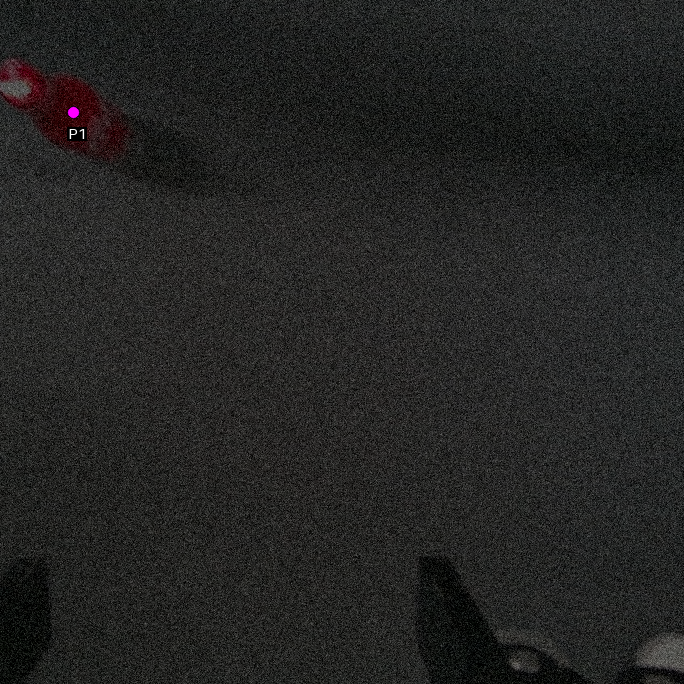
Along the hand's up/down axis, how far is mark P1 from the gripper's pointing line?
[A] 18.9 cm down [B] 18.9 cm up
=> [B] 18.9 cm up
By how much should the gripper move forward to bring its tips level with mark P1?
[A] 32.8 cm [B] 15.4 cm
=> [A] 32.8 cm
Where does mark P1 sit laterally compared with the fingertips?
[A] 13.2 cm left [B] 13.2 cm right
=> [A] 13.2 cm left
